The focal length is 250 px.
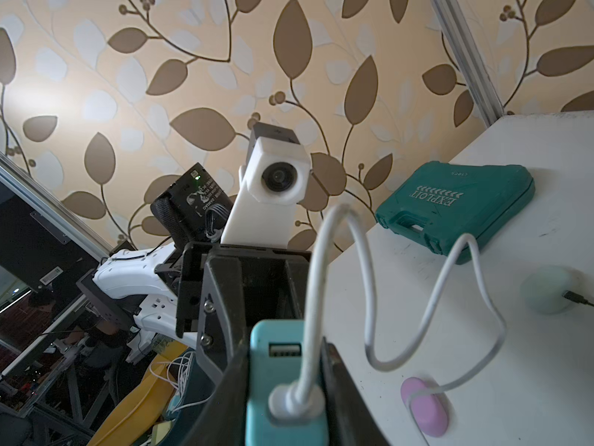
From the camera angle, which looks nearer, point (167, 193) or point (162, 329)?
point (167, 193)

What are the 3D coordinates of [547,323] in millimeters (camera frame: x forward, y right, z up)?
(324, 301, -114)

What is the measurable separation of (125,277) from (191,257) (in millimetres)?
226

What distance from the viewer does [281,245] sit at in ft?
0.682

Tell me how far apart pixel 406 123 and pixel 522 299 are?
0.490 m

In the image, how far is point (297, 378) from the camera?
0.083m

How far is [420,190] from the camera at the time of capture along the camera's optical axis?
1.921 feet

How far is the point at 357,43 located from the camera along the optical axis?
614mm

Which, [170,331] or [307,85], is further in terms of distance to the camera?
[307,85]

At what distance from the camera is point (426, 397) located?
344mm

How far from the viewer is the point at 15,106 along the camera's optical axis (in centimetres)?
51.0

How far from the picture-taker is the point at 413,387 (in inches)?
14.38

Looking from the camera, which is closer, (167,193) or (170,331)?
(167,193)

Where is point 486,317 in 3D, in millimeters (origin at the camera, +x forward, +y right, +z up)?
(371, 265, -123)

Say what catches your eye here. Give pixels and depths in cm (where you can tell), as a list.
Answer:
- white cable (313, 290)
- empty port (284, 349): 8.9 cm

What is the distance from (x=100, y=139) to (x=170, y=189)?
1.667 ft

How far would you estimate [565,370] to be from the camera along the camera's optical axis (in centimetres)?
28.8

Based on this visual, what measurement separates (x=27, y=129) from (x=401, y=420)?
35.43 inches
